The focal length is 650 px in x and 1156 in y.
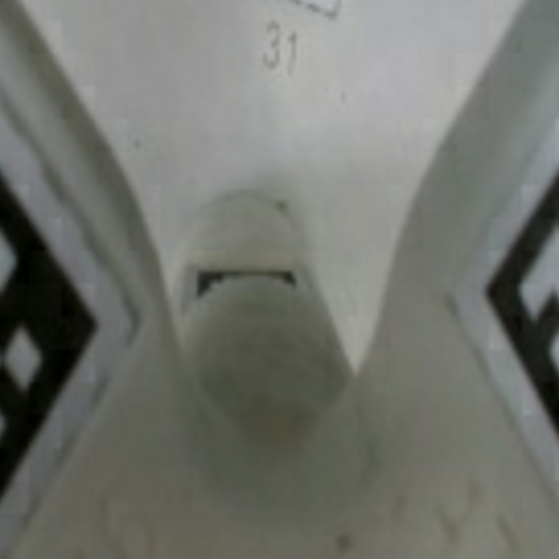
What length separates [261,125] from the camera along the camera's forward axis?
155 mm

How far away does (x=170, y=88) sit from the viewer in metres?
0.149

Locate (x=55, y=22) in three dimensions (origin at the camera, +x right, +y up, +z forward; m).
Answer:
(-0.050, 0.032, 0.142)

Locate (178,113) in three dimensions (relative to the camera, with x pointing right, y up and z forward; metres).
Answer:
(-0.023, 0.022, 0.149)

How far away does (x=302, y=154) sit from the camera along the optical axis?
0.502 ft

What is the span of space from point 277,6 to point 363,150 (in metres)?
0.030

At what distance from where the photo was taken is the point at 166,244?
0.150 m

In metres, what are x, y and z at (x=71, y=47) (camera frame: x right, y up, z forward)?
(-0.046, 0.029, 0.143)

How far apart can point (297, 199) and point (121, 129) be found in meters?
0.042

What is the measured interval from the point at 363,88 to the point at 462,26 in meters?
0.023

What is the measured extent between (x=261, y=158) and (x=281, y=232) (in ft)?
0.045

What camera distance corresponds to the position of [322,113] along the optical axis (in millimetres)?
154

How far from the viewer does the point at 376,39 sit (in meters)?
0.157

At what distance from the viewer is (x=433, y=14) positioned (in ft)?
0.506

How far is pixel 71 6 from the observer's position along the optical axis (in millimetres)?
142

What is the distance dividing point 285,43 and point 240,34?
11 millimetres

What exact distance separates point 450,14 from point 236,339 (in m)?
0.083

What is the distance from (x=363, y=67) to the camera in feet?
0.510
